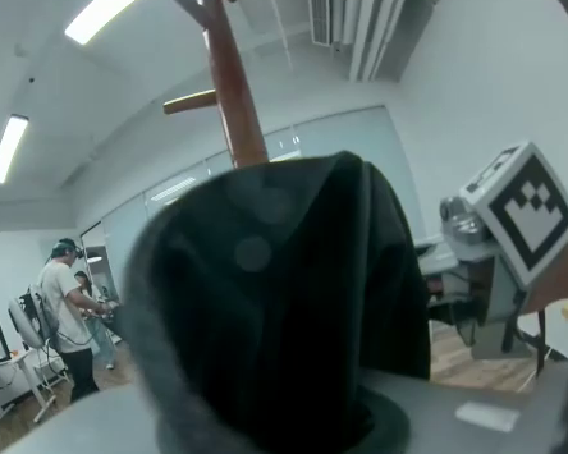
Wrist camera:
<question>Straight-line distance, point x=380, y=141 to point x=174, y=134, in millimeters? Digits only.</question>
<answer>2572</answer>
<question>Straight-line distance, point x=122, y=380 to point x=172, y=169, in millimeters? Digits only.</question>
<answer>2998</answer>
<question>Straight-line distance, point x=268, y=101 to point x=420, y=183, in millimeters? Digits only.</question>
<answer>2038</answer>
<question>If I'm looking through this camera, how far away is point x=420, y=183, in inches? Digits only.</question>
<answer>80.4</answer>
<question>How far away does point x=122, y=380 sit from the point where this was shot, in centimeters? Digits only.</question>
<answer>162.1</answer>
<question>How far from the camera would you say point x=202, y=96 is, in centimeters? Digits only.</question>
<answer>20.8</answer>
